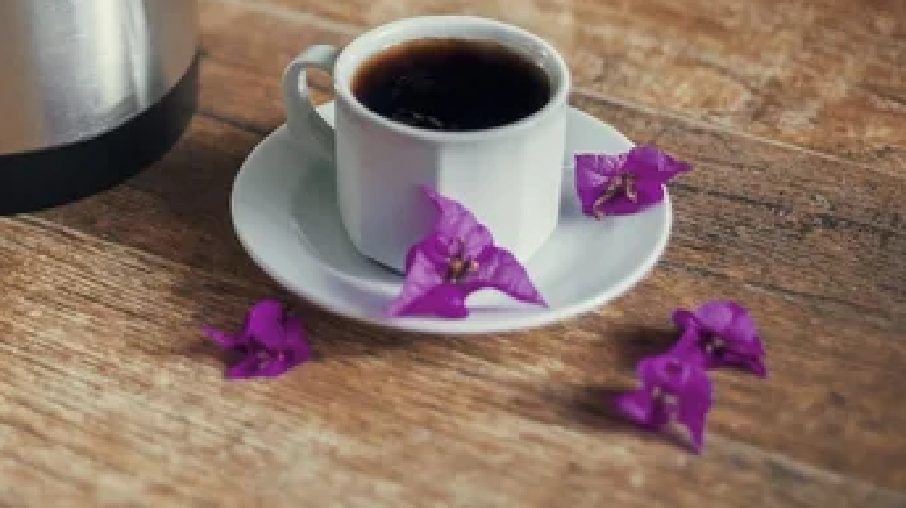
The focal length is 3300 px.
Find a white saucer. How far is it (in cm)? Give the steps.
Location: (367, 288)
Opposite edges: (235, 225), (657, 261)
Size in the image = sqrt((657 - 235)^2 + (261 - 225)^2) = 424 px
Actual size: about 14.3 cm
Distance = focal length * actual size / size in the image = 3300 * 14.3 / 424 = 111.3 cm
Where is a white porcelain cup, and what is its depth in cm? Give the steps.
Location: (427, 153)
Opposite edges: (285, 111), (562, 175)
Size in the image = sqrt((562 - 285)^2 + (175 - 111)^2) = 284 px
Actual size: about 9.4 cm
Distance = focal length * actual size / size in the image = 3300 * 9.4 / 284 = 109.2 cm
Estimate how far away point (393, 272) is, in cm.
111.0
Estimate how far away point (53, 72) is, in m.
1.135
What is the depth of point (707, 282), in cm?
113.0
